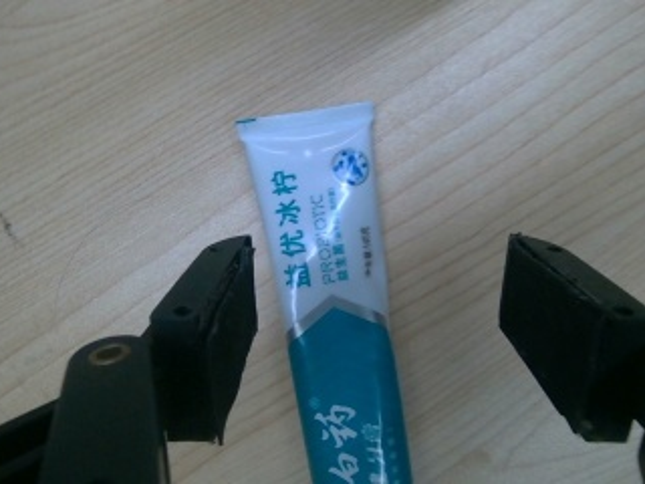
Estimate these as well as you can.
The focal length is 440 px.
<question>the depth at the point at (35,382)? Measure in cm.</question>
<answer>Around 17.0 cm.</answer>
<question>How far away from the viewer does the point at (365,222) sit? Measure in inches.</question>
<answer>Around 5.6 in.</answer>
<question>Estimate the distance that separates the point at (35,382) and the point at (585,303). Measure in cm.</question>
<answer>Around 18.8 cm.</answer>
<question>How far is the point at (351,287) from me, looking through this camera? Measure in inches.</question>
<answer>Around 5.6 in.</answer>
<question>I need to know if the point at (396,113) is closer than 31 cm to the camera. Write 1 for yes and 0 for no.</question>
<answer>1</answer>
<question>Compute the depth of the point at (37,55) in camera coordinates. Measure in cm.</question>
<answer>Around 16.4 cm.</answer>
